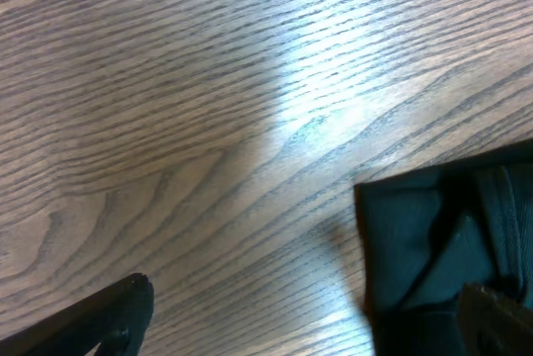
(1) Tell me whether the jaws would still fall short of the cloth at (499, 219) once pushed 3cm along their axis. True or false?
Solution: true
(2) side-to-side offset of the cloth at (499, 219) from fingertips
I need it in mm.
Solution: right 86mm
